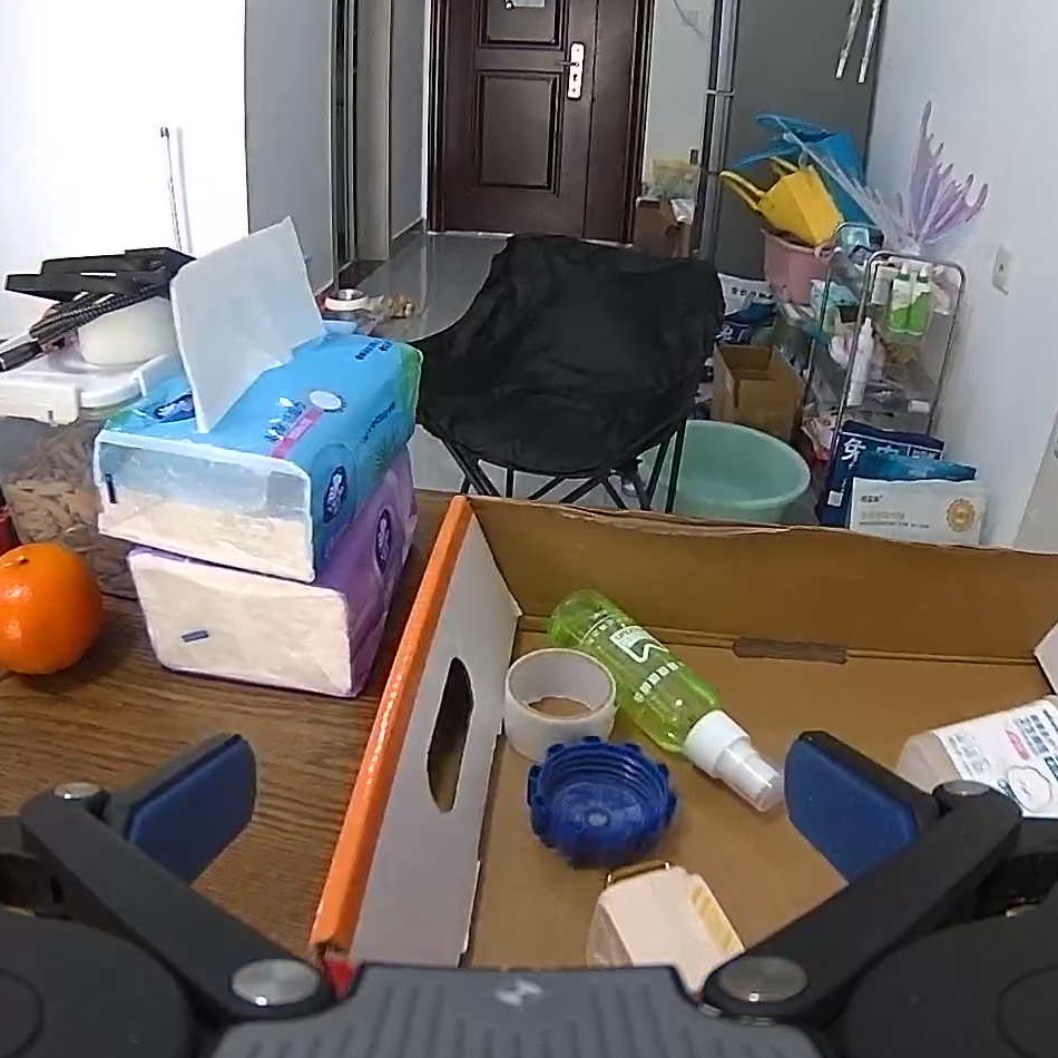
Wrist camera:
The width across the blue ridged cap at (x=597, y=800) works out to 0.052 meters.
The camera sees the blue ridged cap at (x=597, y=800) at a depth of 0.286 meters.
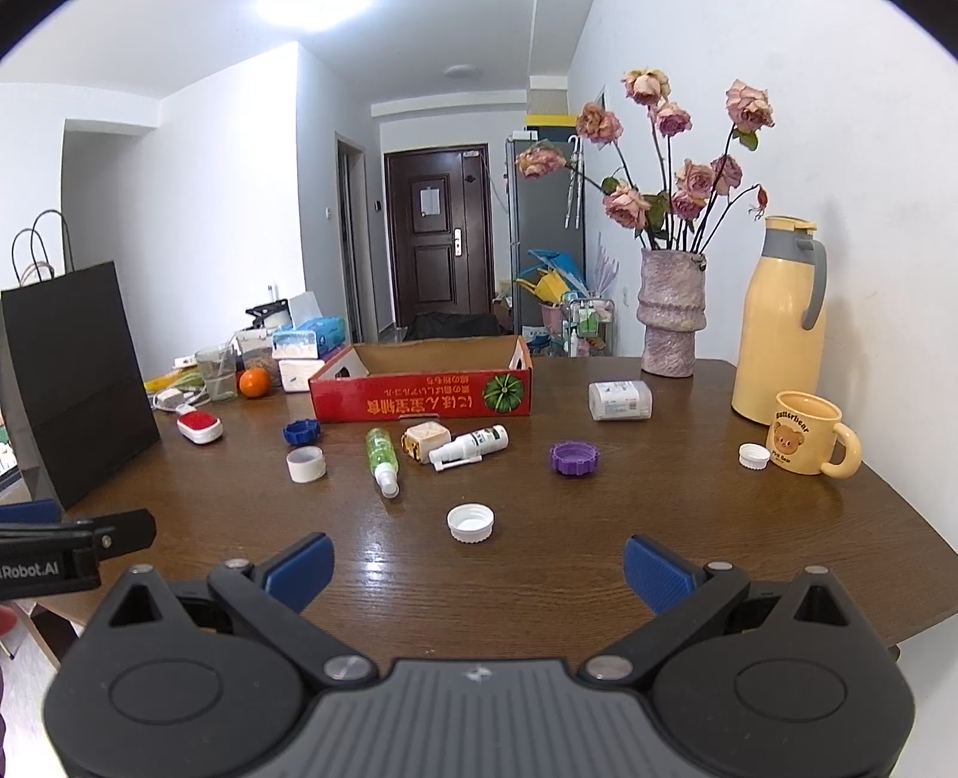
The width across the white cap at (x=470, y=522) works out to 0.042 meters.
The camera sees the purple ridged cap at (x=573, y=458) at a depth of 0.497 meters.
